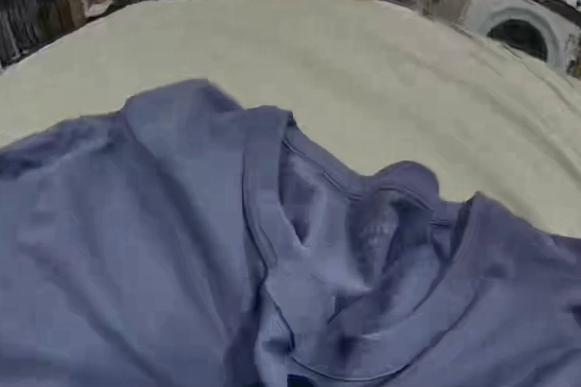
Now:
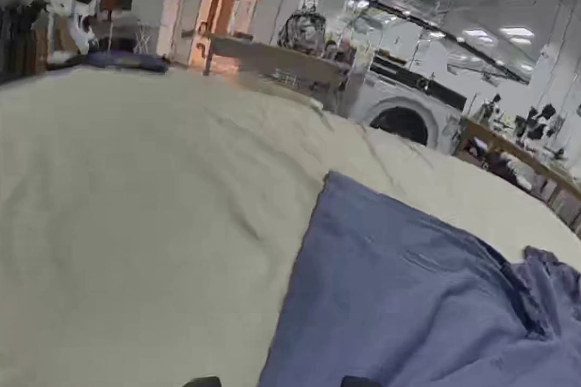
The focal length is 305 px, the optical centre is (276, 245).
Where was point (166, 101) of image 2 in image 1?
[274, 30]
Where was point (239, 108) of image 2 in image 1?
[385, 33]
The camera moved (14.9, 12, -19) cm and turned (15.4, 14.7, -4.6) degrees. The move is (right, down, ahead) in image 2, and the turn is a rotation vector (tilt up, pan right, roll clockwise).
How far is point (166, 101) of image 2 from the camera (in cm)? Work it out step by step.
In image 1: (274, 30)
Lens distortion: too large to triangulate
Estimated depth ≈ 53.9 cm
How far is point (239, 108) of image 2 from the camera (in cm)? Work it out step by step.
In image 1: (385, 33)
Lens distortion: too large to triangulate
Estimated depth ≈ 61.5 cm
